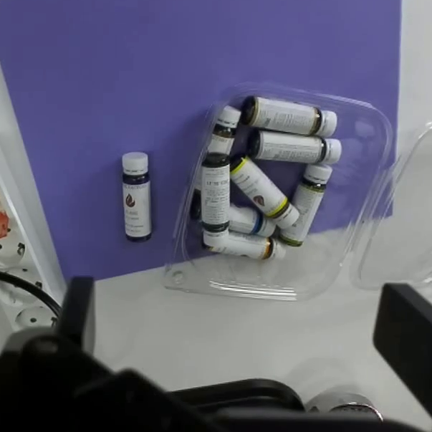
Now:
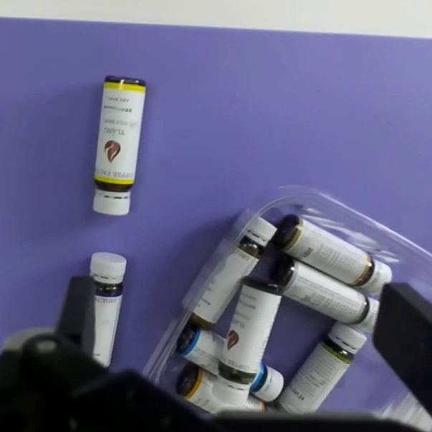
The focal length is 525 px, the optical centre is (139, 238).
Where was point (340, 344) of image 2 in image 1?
[313, 180]
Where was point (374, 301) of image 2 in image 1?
[330, 141]
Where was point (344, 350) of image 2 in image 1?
[317, 183]
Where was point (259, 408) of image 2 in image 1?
[266, 243]
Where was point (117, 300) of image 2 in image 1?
[147, 185]
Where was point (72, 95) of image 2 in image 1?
[79, 41]
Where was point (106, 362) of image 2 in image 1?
[146, 232]
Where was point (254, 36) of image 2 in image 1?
out of view
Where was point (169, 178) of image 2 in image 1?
[165, 86]
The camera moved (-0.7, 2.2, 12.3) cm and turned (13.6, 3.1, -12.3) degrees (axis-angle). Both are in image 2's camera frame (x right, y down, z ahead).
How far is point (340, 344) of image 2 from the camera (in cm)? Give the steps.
Match in image 1: (313, 180)
Lens distortion: small
Corrected for the turn = (313, 180) rotated by (-13.6, -3.1, 12.3) degrees = (279, 340)
Parallax in x = 279 − 340 = -61 px
Pixels from centre = 279 − 139 = 140 px
Depth = (focal length × move right − pixels from centre × move ahead) ÷ parallax = (525 × (-0.7) − 140 × 12.3) ÷ (-61) = (-367.5 − 1722) ÷ (-61) = -2089.5 ÷ (-61) = 34.3 cm
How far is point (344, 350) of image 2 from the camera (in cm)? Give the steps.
Match in image 1: (317, 183)
Lens distortion: small
Corrected for the turn = (317, 183) rotated by (-13.6, -3.1, 12.3) degrees = (282, 343)
Parallax in x = 282 − 344 = -62 px
Pixels from centre = 282 − 139 = 143 px
Depth = (focal length × move right − pixels from centre × move ahead) ÷ parallax = (525 × (-0.7) − 143 × 12.3) ÷ (-62) = (-367.5 − 1758.9) ÷ (-62) = -2126.4 ÷ (-62) = 34.3 cm
